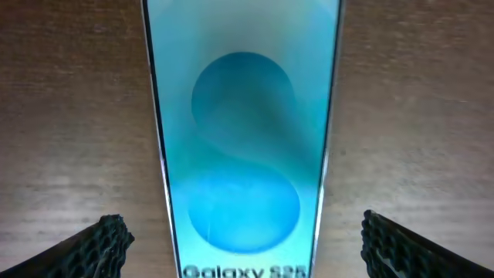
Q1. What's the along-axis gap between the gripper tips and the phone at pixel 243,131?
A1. Looking down the gripper's axis, the fingertips are behind the phone at pixel 243,131 by 0.024m.

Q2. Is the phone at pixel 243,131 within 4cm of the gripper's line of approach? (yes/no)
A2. yes

